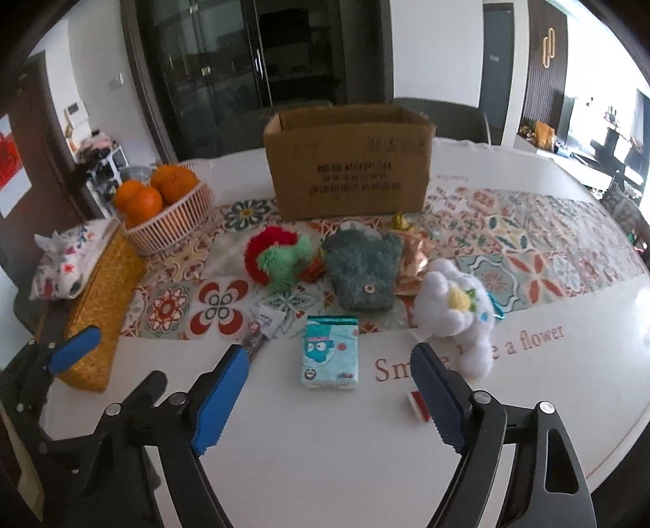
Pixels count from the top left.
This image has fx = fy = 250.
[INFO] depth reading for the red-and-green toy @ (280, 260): 27.2 cm.
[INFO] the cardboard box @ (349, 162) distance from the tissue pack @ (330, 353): 24.5 cm.
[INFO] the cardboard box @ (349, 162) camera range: 31.2 cm.
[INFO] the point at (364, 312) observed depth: 28.1 cm.
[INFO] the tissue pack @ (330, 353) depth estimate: 22.5 cm.
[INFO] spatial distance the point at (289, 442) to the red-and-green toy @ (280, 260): 19.0 cm.
